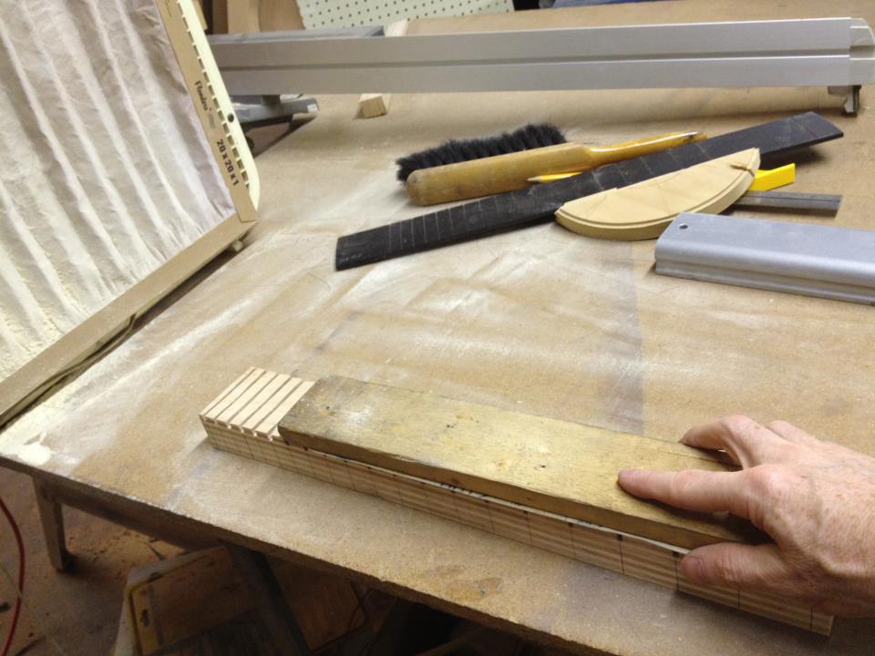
The range from the camera to the wooden scrap piece seen at (505, 456) is 25.8 inches.
Comparing the slotted wooden caul seen at (456, 500) with the stiff bristle brush seen at (512, 162), the nearer to the camera is the slotted wooden caul.
To grasp the stiff bristle brush seen at (512, 162), the gripper must open about 2.2 inches.
The overall length of the stiff bristle brush seen at (512, 162) works out to 11.4 inches.
From where the picture was taken, the light wood block seen at (474, 505) is about 26.2 inches away.
Side to side, the width of the slotted wooden caul seen at (456, 500) is about 3.0 inches.
